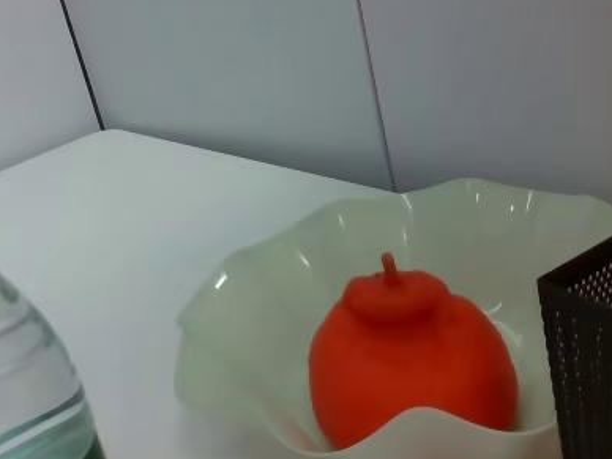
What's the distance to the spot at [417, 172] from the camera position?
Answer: 68.3 cm.
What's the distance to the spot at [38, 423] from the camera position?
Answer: 30.0 cm.
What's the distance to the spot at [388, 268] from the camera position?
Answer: 39.4 cm.
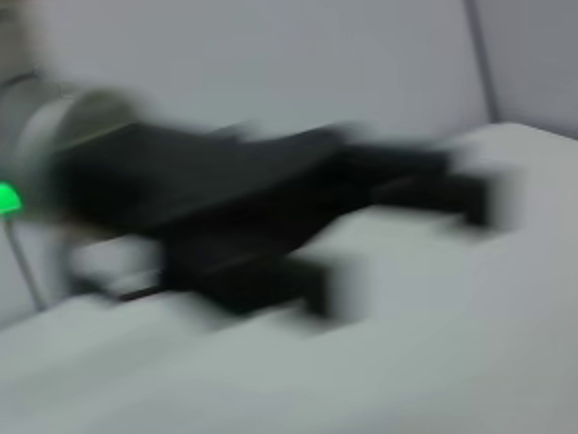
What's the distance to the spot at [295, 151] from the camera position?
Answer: 44.1 cm.
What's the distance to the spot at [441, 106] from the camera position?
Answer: 102.1 cm.
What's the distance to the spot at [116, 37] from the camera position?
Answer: 89.9 cm.
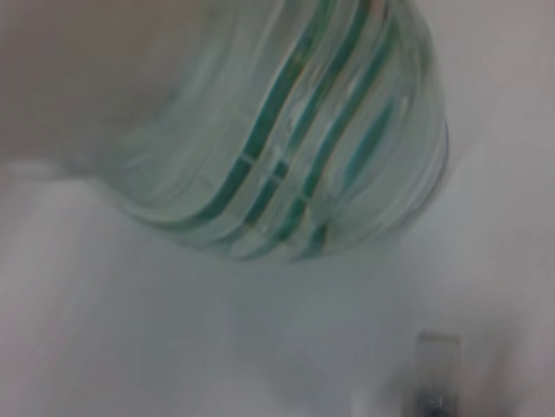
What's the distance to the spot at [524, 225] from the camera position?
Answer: 18.0 cm.
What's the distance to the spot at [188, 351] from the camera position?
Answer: 22.1 cm.
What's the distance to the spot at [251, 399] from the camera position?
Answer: 21.2 cm.
